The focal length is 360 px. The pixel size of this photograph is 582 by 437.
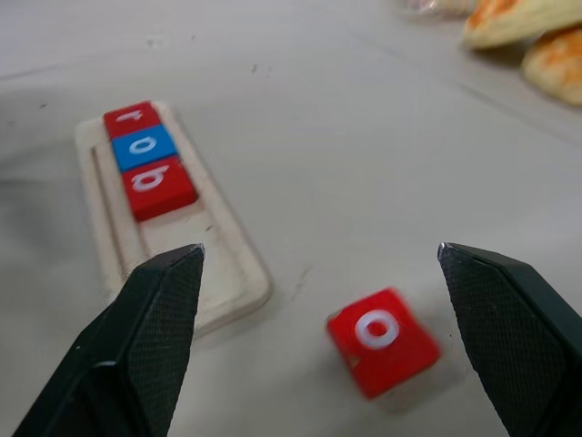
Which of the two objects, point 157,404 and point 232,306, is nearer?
point 157,404

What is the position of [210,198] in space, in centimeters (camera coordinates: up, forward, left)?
(1.0, 18.1, 3.7)

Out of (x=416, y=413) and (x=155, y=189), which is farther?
(x=155, y=189)

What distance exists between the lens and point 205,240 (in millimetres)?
164

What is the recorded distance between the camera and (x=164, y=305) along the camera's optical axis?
7.2 cm

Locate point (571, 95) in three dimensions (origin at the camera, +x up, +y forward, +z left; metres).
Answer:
(0.076, 0.216, -0.176)

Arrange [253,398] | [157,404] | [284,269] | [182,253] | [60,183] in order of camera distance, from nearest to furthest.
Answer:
[157,404], [182,253], [253,398], [284,269], [60,183]

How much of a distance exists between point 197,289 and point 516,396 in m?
0.076

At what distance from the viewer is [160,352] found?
69 mm

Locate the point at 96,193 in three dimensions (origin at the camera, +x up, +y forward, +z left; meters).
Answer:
(0.013, 0.187, 0.099)

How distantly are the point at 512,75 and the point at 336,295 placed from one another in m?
0.208

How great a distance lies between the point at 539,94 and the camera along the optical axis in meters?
0.222

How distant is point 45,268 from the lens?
159 millimetres

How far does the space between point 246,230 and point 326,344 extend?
2.52 inches

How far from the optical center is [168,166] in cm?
18.9

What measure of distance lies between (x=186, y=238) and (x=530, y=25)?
25.2cm

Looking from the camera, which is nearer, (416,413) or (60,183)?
(416,413)

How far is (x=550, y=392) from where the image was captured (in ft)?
0.201

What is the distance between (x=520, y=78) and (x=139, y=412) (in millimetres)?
281

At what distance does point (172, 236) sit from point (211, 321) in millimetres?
49

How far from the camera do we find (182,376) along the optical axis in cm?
8.1

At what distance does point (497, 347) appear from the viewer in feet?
0.245

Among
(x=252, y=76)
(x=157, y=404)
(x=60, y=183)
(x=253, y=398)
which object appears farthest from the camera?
(x=252, y=76)
